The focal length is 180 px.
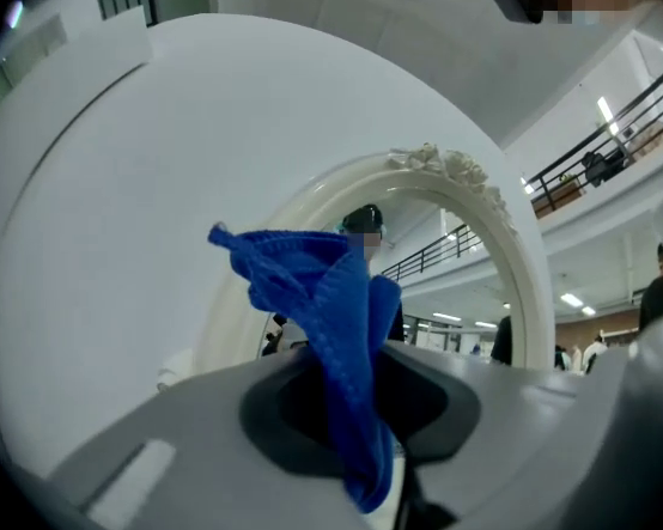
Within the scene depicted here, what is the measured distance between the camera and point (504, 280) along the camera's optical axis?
11.04 inches

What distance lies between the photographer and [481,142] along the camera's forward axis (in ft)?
1.487

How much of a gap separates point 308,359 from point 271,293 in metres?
0.039

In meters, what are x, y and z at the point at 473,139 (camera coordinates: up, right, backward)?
(0.443, 0.495, -0.436)

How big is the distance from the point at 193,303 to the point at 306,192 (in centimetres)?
16.6

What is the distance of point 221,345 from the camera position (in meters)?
0.150

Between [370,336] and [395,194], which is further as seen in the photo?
[395,194]

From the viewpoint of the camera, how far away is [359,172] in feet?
0.694

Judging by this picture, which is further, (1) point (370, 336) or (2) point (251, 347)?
(2) point (251, 347)

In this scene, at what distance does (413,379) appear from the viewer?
6.8 cm

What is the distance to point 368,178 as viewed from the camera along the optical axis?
214mm

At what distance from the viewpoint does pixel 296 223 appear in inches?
7.08

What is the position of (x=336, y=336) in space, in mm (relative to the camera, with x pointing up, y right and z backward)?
(-34, 2, -84)

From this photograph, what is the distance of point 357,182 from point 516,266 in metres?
0.354

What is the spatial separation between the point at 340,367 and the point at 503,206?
39.9cm

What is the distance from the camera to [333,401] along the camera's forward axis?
8.2 centimetres
